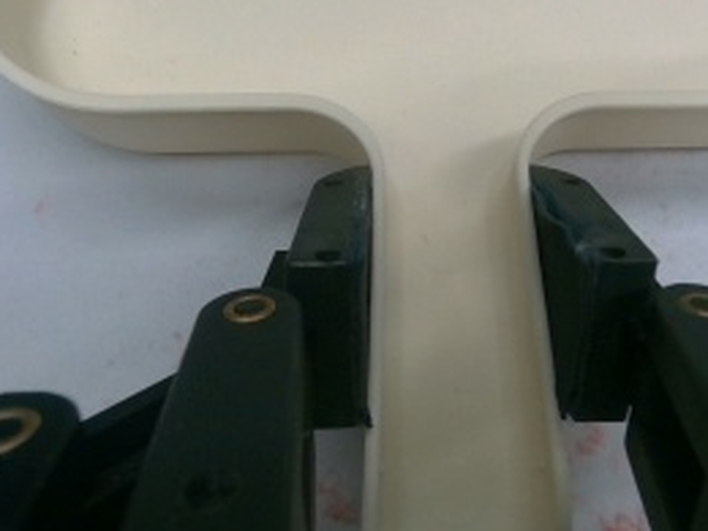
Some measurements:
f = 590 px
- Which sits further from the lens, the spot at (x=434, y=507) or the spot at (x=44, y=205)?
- The spot at (x=44, y=205).
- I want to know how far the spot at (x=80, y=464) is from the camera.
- 6.2 cm.
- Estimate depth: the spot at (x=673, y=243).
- 10.6 cm.
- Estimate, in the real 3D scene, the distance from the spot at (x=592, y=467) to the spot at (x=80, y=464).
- 7.0 cm.
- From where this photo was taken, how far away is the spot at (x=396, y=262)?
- 10.2 cm.
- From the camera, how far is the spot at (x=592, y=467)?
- 8.8 cm.
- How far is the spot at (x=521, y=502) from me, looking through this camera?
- 8.7 cm.
